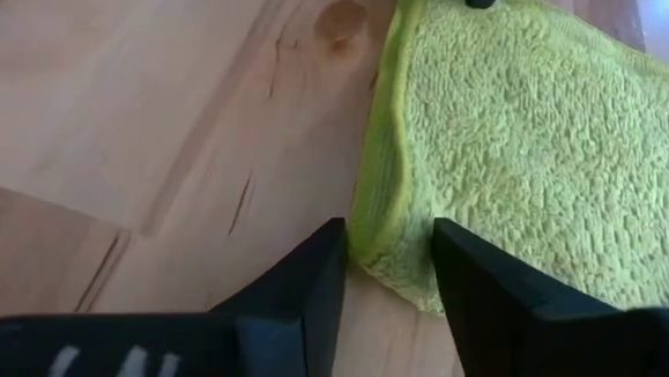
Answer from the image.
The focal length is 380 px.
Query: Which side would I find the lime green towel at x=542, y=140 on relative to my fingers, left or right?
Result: I'm going with right.
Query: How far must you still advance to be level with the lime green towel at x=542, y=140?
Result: 3.7 centimetres from the fingertips.
